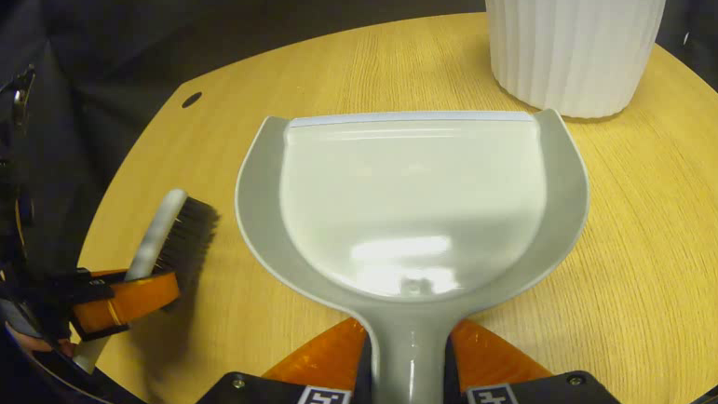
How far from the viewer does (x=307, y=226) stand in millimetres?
178

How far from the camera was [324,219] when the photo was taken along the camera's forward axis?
17.8 centimetres

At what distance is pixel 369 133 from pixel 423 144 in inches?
1.45

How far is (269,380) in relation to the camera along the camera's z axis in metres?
0.076

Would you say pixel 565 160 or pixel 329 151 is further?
pixel 329 151

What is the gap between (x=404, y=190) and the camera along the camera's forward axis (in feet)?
0.581

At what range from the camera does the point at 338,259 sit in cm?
16.7

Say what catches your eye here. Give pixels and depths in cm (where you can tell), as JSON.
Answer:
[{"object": "white dustpan", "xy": [411, 204], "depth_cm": 17.3}, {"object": "bin", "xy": [569, 8]}, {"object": "broom", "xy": [170, 243]}, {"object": "desktop", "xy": [690, 232]}]

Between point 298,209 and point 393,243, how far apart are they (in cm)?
6.3

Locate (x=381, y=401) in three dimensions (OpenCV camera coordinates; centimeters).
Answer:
(0.4, 8.2, 8.5)

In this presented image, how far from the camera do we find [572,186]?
0.134 meters

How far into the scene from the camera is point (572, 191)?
0.437 ft

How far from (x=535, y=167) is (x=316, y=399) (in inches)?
7.15

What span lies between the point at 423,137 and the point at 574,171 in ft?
0.321

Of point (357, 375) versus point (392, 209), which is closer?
point (357, 375)

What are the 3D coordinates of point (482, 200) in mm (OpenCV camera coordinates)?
(73, 0, 165)

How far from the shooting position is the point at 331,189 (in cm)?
18.5
